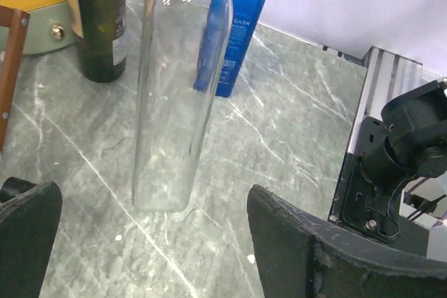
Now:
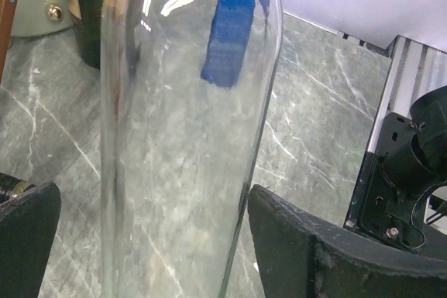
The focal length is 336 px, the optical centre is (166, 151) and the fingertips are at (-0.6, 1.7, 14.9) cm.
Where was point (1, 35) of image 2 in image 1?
[15, 54]
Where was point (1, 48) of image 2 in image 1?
[14, 65]
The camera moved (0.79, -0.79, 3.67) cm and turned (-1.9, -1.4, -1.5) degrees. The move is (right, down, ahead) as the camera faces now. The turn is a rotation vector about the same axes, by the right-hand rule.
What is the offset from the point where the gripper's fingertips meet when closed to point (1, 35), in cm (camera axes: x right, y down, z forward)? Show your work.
Same point in image 1: (15, 54)
Lens distortion: small
Without the rotation = (15, 54) rotated by (1.9, 1.4, 1.5) degrees = (26, 39)
Shift in x = 26 - 1 = 25 px
Pixels from centre = 26 - 166 = -140 px
Depth = (focal length * move right - pixels from centre * move ahead) / shift = (336 * 0.79 - (-140) * 3.67) / 25 = (265.44 - (-513.8)) / 25 = 779.24 / 25 = 31.2 cm
Right of the camera ≈ -15.5 cm
Down from the camera ≈ -10.9 cm
From the fingertips = (right, down, depth) - fingertips = (-15.5, -10.9, 31.2) - (-0.6, 1.7, 14.9) = (-14.9, -12.6, 16.3) cm
Between the fingers? no
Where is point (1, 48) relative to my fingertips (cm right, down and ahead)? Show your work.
Same point in image 1: (14, 65)
Lens distortion: small
Without the rotation = (14, 65) rotated by (1.9, 1.4, 1.5) degrees = (25, 50)
Shift in x = 25 - 1 = 24 px
Pixels from centre = 25 - 166 = -141 px
Depth = (focal length * move right - pixels from centre * move ahead) / shift = (336 * 0.79 - (-141) * 3.67) / 24 = (265.44 - (-517.47)) / 24 = 782.91 / 24 = 32.6 cm
Right of the camera ≈ -16.2 cm
Down from the camera ≈ -10.1 cm
From the fingertips = (right, down, depth) - fingertips = (-16.2, -10.1, 32.6) - (-0.6, 1.7, 14.9) = (-15.6, -11.8, 17.7) cm
Between the fingers? no
